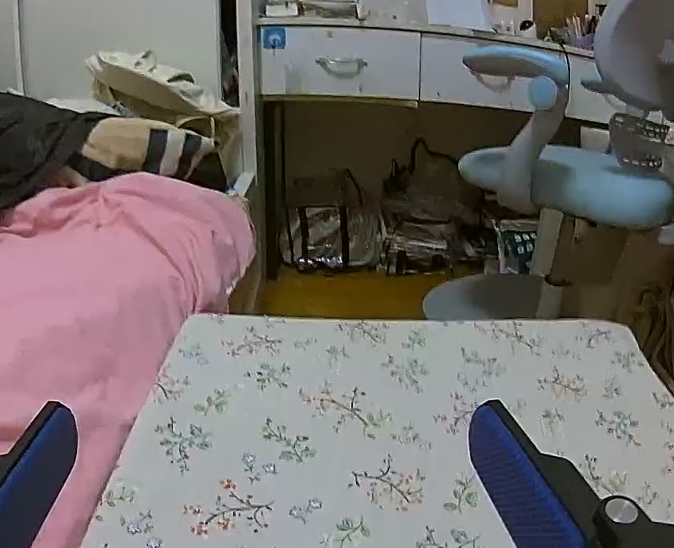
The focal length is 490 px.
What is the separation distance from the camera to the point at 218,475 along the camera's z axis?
1.034ft

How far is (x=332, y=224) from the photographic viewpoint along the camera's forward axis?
4.975ft

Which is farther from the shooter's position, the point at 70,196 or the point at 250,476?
the point at 70,196

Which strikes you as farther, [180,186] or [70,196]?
[180,186]

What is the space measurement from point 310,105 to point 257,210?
0.589 meters

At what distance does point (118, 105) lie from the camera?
3.098 feet

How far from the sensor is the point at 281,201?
157.9cm

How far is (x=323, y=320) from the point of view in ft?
1.657

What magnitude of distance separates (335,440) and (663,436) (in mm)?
297

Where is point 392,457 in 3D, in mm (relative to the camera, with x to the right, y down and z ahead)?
(44, 135, 345)

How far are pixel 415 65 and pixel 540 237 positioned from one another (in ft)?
2.082

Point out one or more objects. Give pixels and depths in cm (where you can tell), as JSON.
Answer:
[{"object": "white desk", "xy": [354, 63], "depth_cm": 113.7}, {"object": "blue desk chair", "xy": [591, 150]}, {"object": "floral cloth", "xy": [354, 469], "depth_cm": 33.3}]

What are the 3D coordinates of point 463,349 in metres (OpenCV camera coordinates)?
(0.127, 0.074, 0.474)

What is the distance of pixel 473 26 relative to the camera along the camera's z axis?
146.9 centimetres

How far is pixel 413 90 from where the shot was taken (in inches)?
46.20

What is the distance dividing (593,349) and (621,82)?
39.3cm

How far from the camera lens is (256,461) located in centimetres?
33.1

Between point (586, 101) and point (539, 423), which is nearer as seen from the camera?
point (539, 423)
